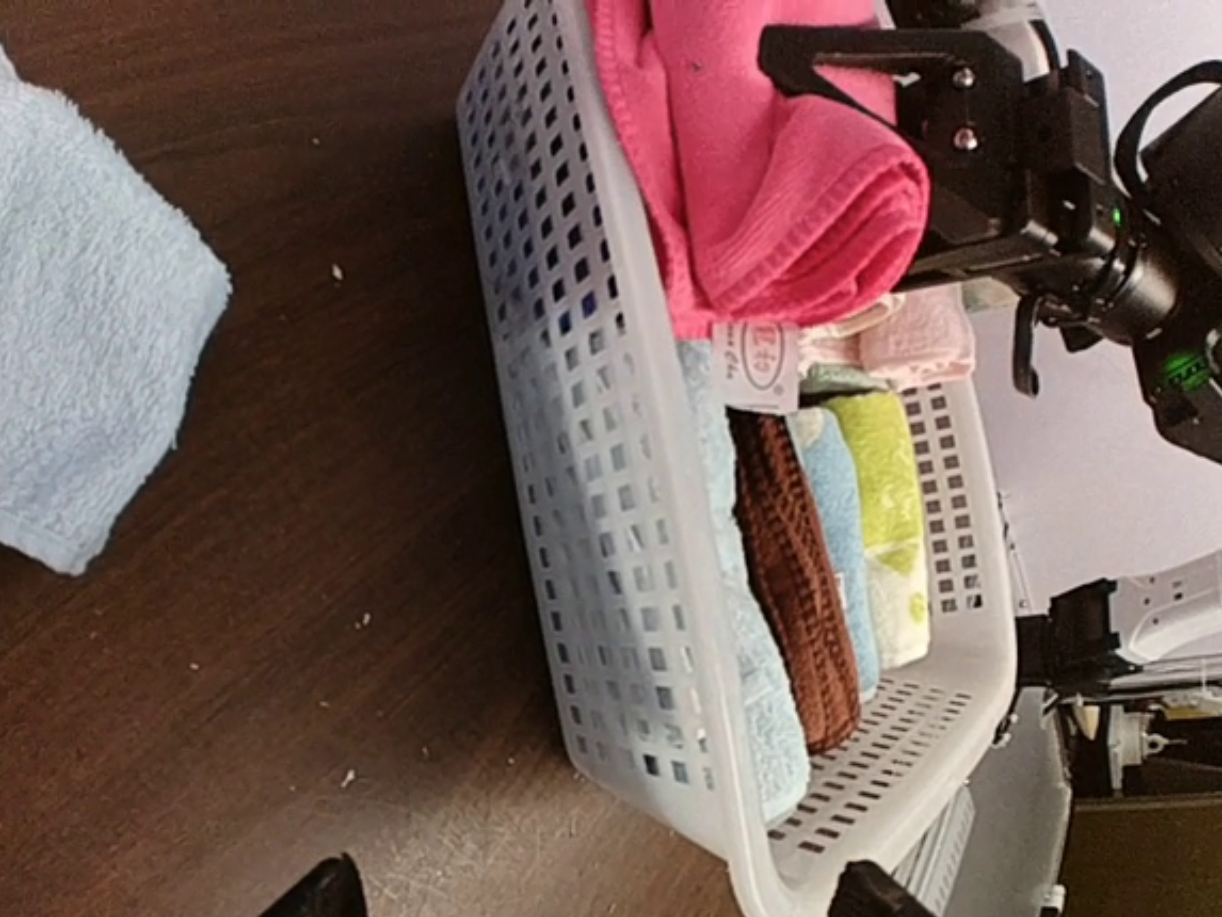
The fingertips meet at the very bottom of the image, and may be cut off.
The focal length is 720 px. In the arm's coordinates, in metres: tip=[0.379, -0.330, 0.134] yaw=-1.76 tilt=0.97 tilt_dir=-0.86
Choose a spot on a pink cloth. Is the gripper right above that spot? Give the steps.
Pink cloth: pixel (802, 197)
Spot straight below the gripper: (303, 809)
Error right in the image ≈ 0.045 m
Error up in the image ≈ 0.139 m
Image right, in the arm's axes = (cos(yaw), sin(yaw)) = (cos(-1.76), sin(-1.76)) = (-0.188, -0.982)
Image up, in the arm's axes = (-sin(yaw), cos(yaw)) = (0.982, -0.188)
Move = error right × image right + error up × image up = 0.045 × (-0.188, -0.982) + 0.139 × (0.982, -0.188) = (0.128, -0.070) m
New position = tip + move = (0.379, -0.330) + (0.128, -0.070) = (0.507, -0.400) m
Length of the move = √(0.128² + (-0.070)²) = 0.146 m
Lined up (within 0.02 m)? 0.146 ≥ 0.02, so no
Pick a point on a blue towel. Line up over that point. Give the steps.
Blue towel: pixel (770, 704)
Spot straight below the gripper: (303, 809)
Error right in the image ≈ 0.105 m
Error up in the image ≈ 0.032 m
Image right, in the arm's axes = (cos(yaw), sin(yaw)) = (cos(-1.76), sin(-1.76)) = (-0.188, -0.982)
Image up, in the arm's axes = (-sin(yaw), cos(yaw)) = (0.982, -0.188)
Move = error right × image right + error up × image up = 0.105 × (-0.188, -0.982) + 0.032 × (0.982, -0.188) = (0.012, -0.109) m
New position = tip + move = (0.379, -0.330) + (0.012, -0.109) = (0.391, -0.439) m
Length of the move = √(0.012² + (-0.109)²) = 0.110 m
Lined up to begin with (within 0.02 m)? 0.110 ≥ 0.02, so no
